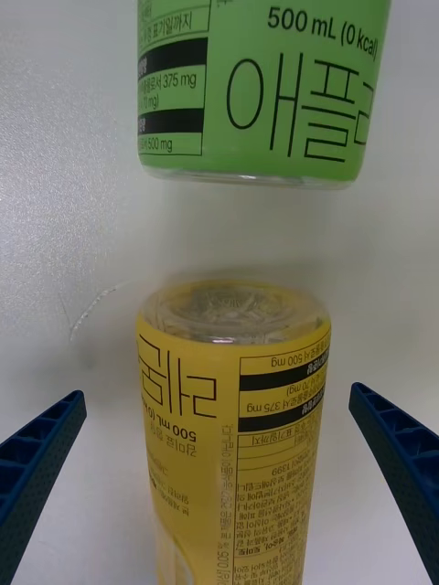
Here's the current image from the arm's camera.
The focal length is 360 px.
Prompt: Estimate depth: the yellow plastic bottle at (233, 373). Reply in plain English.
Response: It's about 9.2 centimeters away.

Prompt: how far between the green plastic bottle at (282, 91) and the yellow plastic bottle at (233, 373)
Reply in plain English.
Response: Looks like 6.5 centimeters.

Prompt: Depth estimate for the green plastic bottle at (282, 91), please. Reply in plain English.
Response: 7.2 centimeters.

